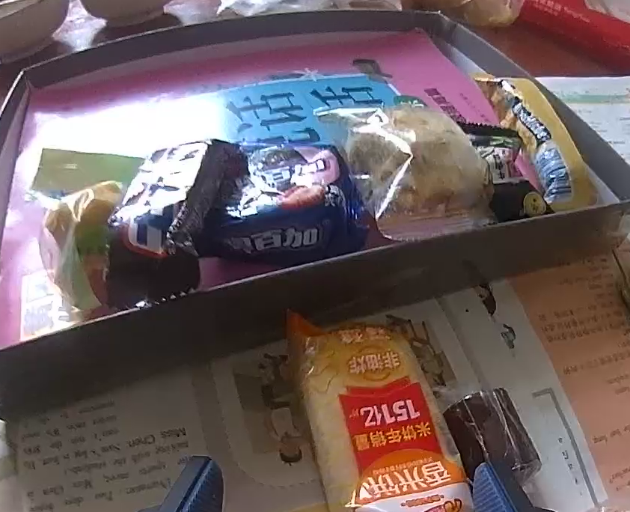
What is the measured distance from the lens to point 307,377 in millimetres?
130

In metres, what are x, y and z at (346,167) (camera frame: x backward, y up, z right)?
(-0.177, 0.034, 0.011)

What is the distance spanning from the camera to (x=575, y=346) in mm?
169

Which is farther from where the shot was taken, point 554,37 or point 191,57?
point 554,37

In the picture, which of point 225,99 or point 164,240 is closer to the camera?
point 164,240

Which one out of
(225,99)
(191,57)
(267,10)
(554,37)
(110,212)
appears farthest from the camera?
(554,37)

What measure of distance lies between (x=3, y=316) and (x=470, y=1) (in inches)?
18.82

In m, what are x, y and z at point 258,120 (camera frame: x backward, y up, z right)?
(-0.243, 0.074, -0.031)

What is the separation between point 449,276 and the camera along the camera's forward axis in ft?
0.56

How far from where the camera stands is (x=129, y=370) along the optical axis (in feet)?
0.46

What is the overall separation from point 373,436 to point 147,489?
0.07 meters

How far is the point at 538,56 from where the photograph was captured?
15.84 inches

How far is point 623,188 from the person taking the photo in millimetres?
201

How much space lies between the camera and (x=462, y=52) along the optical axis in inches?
12.18

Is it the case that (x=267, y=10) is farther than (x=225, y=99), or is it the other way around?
(x=267, y=10)

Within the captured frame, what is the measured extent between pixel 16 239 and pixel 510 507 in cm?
21.3

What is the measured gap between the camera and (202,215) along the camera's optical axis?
140 millimetres

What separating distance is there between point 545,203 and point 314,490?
14.9 cm

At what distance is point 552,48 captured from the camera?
1.424 ft

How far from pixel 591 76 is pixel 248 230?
428mm

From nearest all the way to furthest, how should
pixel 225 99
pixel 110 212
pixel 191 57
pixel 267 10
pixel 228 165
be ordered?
pixel 110 212 < pixel 228 165 < pixel 225 99 < pixel 191 57 < pixel 267 10

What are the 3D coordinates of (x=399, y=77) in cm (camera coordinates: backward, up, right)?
(-29.0, 12.1, 5.3)

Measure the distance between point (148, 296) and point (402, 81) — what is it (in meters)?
0.23
